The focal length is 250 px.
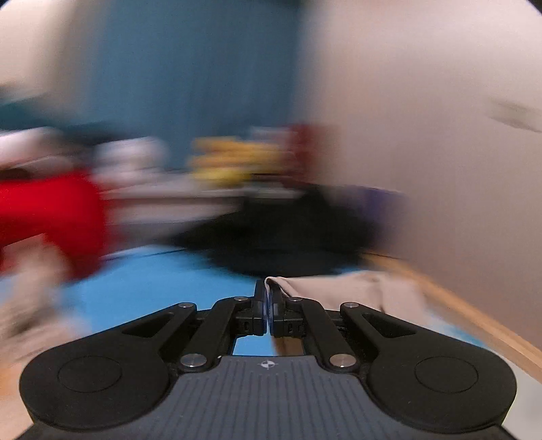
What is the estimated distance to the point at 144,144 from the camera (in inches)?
40.35

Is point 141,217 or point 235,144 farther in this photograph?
point 235,144

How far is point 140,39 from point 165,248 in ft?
5.108

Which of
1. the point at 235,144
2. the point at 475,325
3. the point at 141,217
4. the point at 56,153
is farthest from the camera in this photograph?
the point at 235,144

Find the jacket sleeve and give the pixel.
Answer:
(339,288)

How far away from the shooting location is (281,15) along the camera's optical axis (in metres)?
1.536

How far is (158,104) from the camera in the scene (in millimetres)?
1452

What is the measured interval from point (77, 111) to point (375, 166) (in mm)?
1875

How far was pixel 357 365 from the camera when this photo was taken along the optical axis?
5.5 cm

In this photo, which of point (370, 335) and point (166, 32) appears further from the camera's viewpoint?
point (166, 32)

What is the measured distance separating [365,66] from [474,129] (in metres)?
0.743

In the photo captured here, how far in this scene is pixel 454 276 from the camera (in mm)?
842

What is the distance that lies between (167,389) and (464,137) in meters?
1.169

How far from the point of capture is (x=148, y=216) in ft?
3.236

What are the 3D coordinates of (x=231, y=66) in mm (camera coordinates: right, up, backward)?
(-279, 1181, -1565)

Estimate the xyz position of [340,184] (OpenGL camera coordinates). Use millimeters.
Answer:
(381, 237, -1316)

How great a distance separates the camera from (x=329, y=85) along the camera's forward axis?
1.211 m

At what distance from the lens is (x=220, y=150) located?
1.245 m

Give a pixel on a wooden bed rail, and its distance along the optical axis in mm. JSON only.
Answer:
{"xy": [474, 315], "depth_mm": 452}
